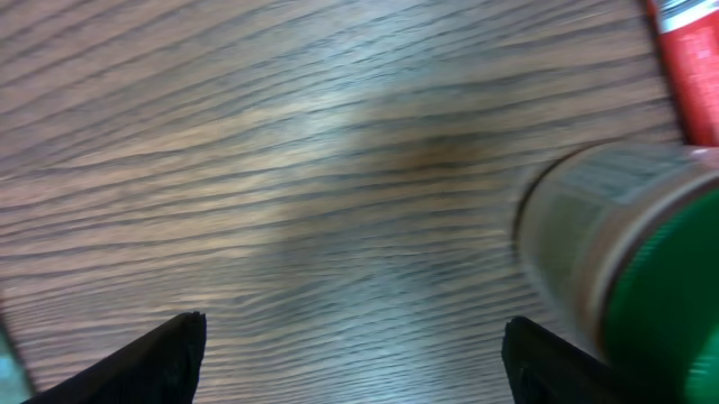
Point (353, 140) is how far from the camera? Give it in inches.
It's 5.3 inches away.
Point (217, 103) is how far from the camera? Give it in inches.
It's 5.4 inches away.
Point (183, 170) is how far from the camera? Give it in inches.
It's 5.7 inches away.
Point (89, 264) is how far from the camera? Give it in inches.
It's 6.2 inches away.
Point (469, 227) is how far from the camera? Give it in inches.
It's 5.4 inches away.
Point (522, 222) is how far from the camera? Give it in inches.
It's 5.2 inches away.
